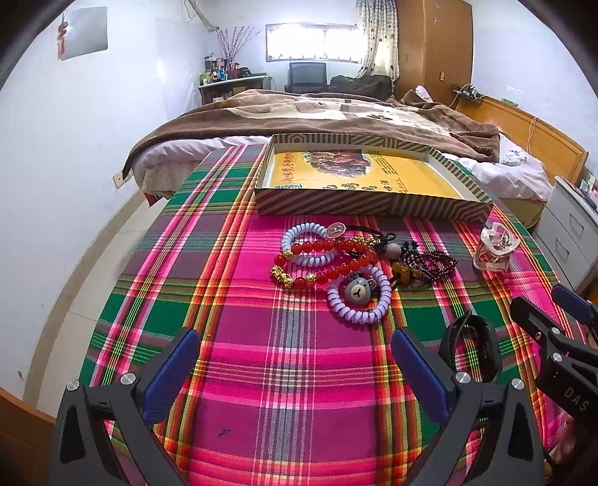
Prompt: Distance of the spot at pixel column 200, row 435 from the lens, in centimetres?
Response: 10.3 cm.

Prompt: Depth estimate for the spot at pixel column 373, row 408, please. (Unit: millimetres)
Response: 116 mm.

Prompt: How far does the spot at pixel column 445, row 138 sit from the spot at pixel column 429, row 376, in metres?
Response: 1.169 m.

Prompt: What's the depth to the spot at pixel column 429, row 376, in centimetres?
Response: 7.0 cm.

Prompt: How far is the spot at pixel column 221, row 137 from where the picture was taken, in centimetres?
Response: 62.3 cm.

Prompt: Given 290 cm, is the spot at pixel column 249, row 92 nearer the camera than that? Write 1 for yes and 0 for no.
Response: 1

